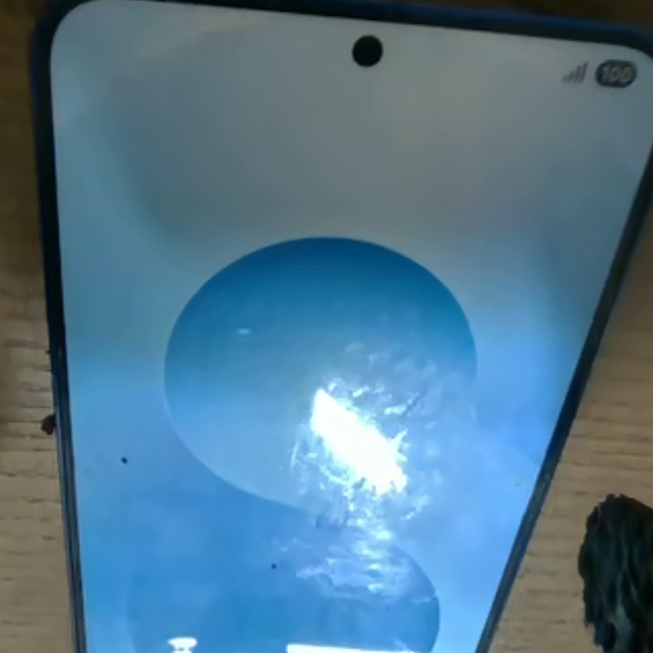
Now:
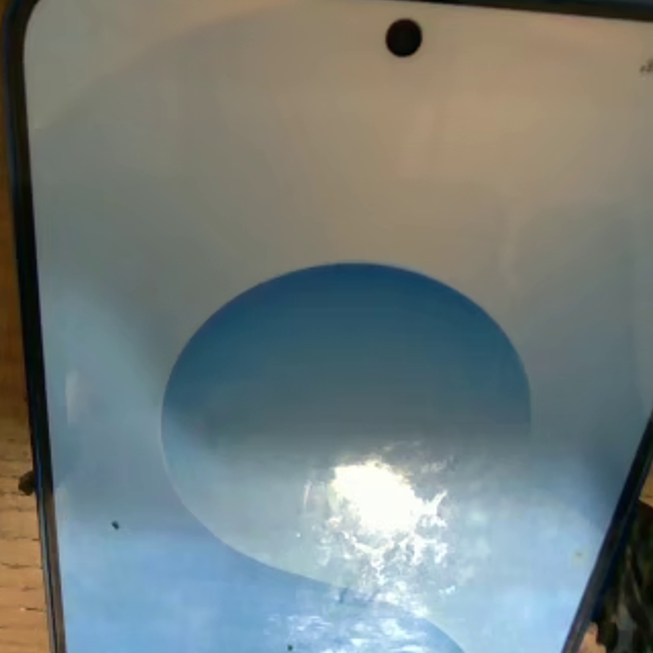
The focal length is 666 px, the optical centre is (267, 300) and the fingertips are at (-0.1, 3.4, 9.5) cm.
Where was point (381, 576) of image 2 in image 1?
[351, 504]
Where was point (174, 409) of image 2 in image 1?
[174, 359]
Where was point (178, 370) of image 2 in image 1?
[178, 328]
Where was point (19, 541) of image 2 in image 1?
[37, 478]
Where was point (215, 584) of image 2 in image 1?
[208, 512]
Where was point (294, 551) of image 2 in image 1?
[277, 483]
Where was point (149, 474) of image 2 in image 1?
[150, 417]
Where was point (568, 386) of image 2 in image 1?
[506, 341]
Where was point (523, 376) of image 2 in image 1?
[468, 332]
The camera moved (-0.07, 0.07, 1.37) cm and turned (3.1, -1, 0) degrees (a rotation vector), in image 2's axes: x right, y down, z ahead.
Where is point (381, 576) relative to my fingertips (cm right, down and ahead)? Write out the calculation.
Match in image 1: (351, 504)
Lens distortion: small
Corrected for the turn = (351, 504) rotated by (-3.1, 1, 0) degrees = (364, 545)
Shift in y = 545 - 576 = -31 px
Pixels from centre = 545 - 300 = 245 px
Depth = (focal length * move down - pixels from centre * move ahead) / shift = (666 * 0.07 - 245 * 1.37) / (-31) = (46.62 - 335.65) / (-31) = -289.03 / (-31) = 9.3 cm
Right of the camera = (x - centre x) * depth / focal length = (381 - 267) * 9.3 / 666 = 1.6 cm
Down from the camera = (y - centre y) * depth / focal length = (576 - 300) * 9.3 / 666 = 3.9 cm
From the fingertips = (right, down, depth) - fingertips = (1.6, 3.9, 9.3) - (-0.1, 3.4, 9.5) = (1.7, 0.5, -0.2) cm
Between the fingers? yes
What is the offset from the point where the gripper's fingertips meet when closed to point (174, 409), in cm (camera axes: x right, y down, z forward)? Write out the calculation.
Match in image 1: (174, 359)
Lens distortion: small, but there's too little parallax to triangulate reliably
Depth by eye ≈ 8.2 cm
Right of the camera = (x - centre x) * depth / focal length = (174 - 267) * 8.2 / 666 = -1.1 cm
Down from the camera = (y - centre y) * depth / focal length = (409 - 300) * 8.2 / 666 = 1.3 cm
From the fingertips = (right, down, depth) - fingertips = (-1.1, 1.3, 8.2) - (-0.1, 3.4, 9.5) = (-1.0, -2.1, -1.3) cm
Between the fingers? no
